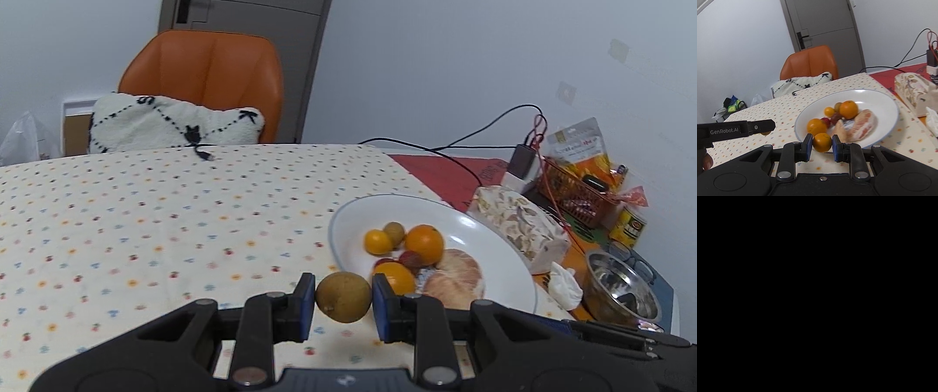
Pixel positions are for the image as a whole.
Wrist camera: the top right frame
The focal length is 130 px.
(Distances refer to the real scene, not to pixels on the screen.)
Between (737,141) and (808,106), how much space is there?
0.249 meters

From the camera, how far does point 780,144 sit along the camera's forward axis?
27.0 centimetres

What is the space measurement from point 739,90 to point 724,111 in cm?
41.4

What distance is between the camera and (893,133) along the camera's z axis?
0.201 meters

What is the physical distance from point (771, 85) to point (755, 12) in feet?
3.609

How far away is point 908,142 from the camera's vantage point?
17.0 cm

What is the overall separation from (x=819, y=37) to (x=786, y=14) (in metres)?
0.541

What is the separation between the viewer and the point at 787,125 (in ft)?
1.102

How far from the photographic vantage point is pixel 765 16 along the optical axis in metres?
1.415

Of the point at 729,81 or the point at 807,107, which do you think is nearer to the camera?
the point at 807,107

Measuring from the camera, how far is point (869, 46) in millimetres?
1409

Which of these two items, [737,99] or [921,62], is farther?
[737,99]

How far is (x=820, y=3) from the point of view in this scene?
1.393 m

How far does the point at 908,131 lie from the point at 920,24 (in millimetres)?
761

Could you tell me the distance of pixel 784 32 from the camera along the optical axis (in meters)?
1.529

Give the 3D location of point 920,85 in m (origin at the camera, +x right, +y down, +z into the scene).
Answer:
(0.208, -0.028, 0.208)

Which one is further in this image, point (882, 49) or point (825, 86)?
point (882, 49)

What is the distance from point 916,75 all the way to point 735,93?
7.073 feet

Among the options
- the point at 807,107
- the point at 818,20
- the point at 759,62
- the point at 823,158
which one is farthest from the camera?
the point at 759,62

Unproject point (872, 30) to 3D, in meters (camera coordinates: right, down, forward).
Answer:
(0.570, -0.720, 1.178)

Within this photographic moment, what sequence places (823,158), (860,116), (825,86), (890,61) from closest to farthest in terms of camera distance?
(823,158), (860,116), (825,86), (890,61)

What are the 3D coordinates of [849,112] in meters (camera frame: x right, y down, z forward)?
(0.064, 0.029, 0.262)

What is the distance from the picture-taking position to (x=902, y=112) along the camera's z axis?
23.6cm
